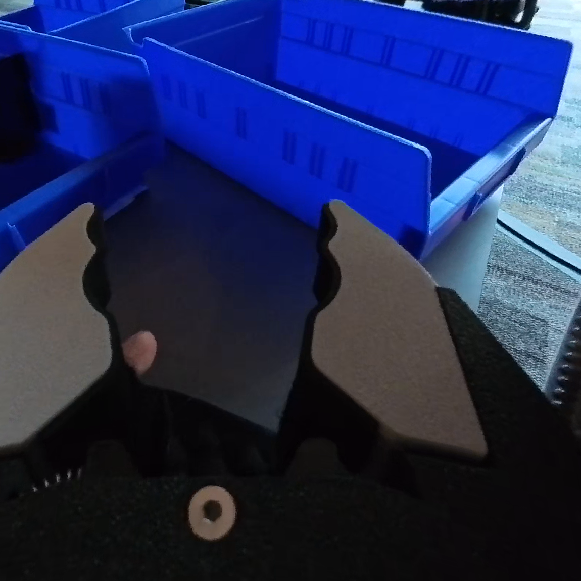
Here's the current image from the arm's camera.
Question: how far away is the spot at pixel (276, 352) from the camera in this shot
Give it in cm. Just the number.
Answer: 24.4

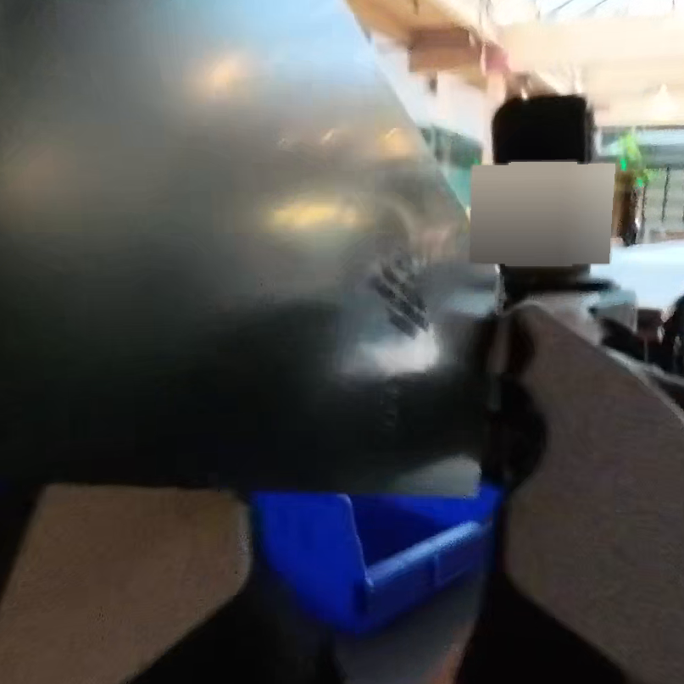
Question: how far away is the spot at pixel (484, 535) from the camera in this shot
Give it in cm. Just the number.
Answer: 48.5

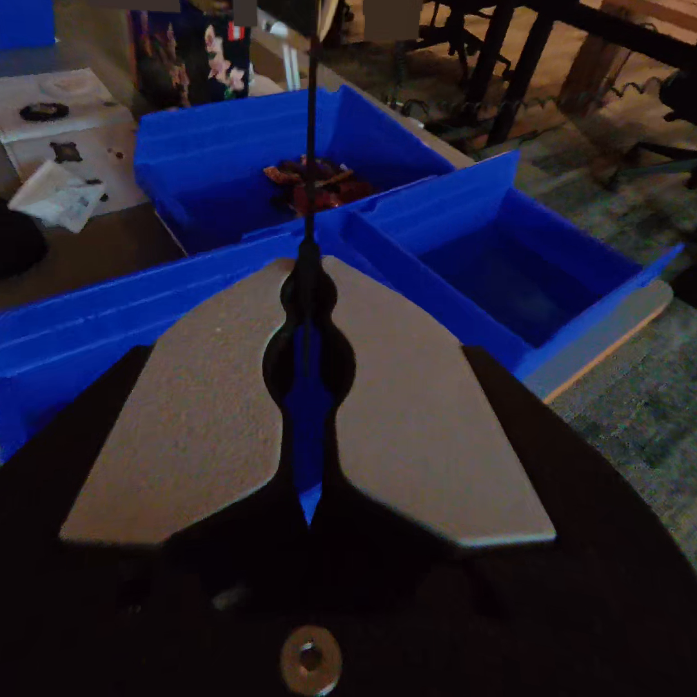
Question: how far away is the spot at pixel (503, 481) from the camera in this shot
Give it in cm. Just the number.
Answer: 7.4

